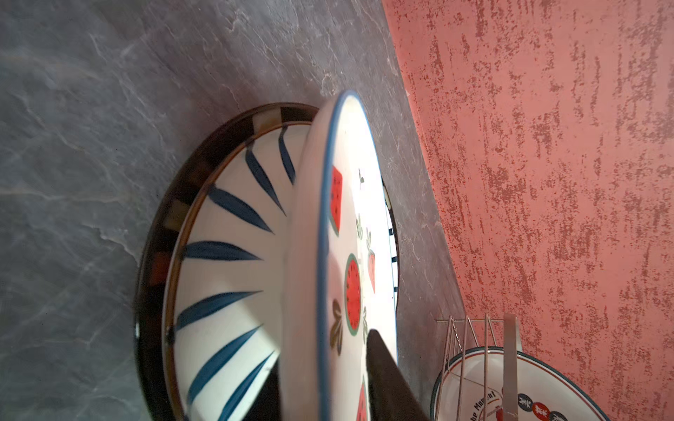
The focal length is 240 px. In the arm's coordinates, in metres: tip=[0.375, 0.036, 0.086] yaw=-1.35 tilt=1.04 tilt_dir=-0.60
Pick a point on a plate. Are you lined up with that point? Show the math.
Plate: pixel (551, 399)
Spot straight below the gripper: (233, 315)
Error right in the picture ~ 0.361 m
Error up in the picture ~ -0.144 m
Picture right, in the arm's axes = (cos(yaw), sin(yaw)) = (cos(-1.35), sin(-1.35)) = (0.219, -0.976)
Picture up, in the arm's axes = (-sin(yaw), cos(yaw)) = (0.976, 0.219)
Move = error right * picture right + error up * picture up = 0.361 * (0.219, -0.976) + (-0.144) * (0.976, 0.219) = (-0.061, -0.384) m
New position = tip + move = (0.375, 0.036) + (-0.061, -0.384) = (0.314, -0.348) m
Distance to move = sqrt((-0.061)**2 + (-0.384)**2) = 0.389 m
Lined up (within 0.02 m)? 0.389 >= 0.02, so no
